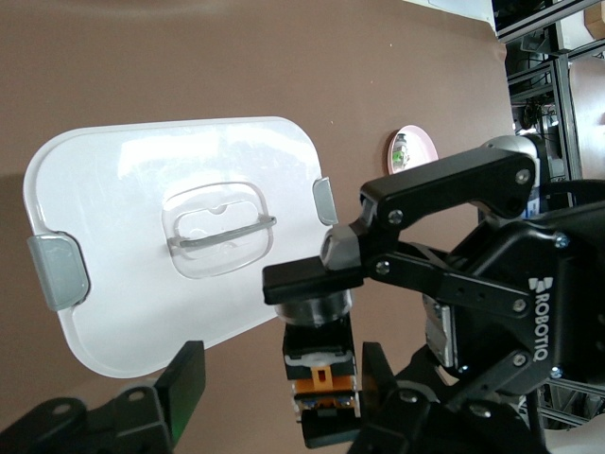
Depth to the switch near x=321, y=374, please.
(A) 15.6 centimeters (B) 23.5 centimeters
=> A
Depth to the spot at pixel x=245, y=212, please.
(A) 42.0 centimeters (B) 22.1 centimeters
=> A
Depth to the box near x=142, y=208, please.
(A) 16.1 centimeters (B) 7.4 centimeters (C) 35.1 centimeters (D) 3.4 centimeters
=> C
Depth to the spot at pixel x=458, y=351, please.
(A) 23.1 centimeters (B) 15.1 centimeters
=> B
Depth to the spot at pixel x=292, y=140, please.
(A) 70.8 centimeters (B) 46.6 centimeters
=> B
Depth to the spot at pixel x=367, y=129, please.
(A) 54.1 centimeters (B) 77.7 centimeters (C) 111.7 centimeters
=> B
